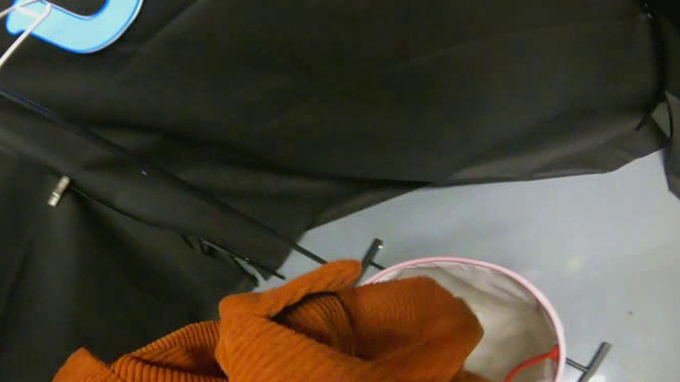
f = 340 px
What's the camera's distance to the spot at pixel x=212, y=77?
approx. 27.9 inches
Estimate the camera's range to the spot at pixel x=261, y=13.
approx. 23.4 inches
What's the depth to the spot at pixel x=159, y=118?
approx. 28.7 inches
